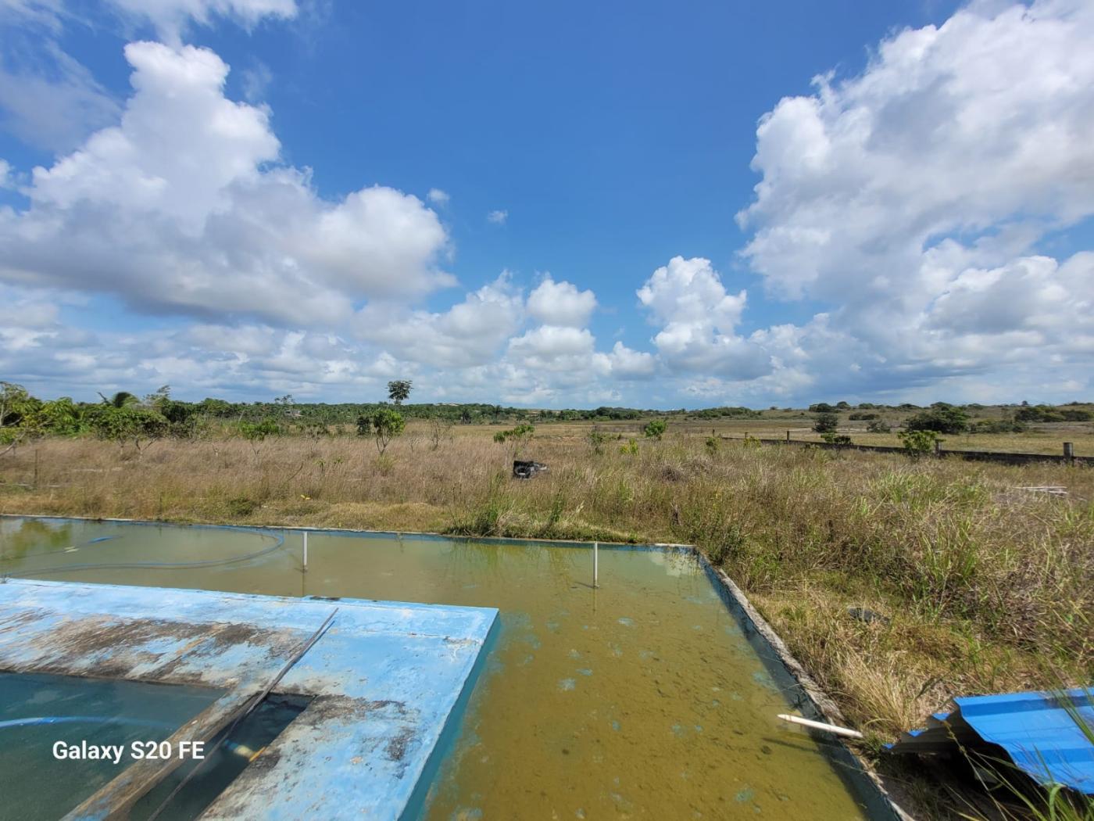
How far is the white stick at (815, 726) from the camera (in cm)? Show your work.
Opposite edges: (777, 715), (862, 737)
True size ≈ 42.2 cm
Apparent size = √((862 − 777)² + (737 − 715)²) = 88 px
Focal length ≈ 460 px
Distance from the camera = focal length × true size / apparent size = 460 × 42.2 / 88 = 220.6 cm
